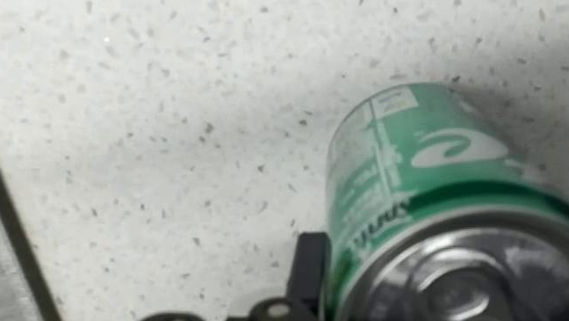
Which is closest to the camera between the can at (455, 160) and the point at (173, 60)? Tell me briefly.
the can at (455, 160)
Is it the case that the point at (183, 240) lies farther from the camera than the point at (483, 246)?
Yes.
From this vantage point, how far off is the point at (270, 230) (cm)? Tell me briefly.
22.4 centimetres from the camera.
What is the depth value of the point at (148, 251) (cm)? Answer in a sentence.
The depth is 23.0 centimetres.
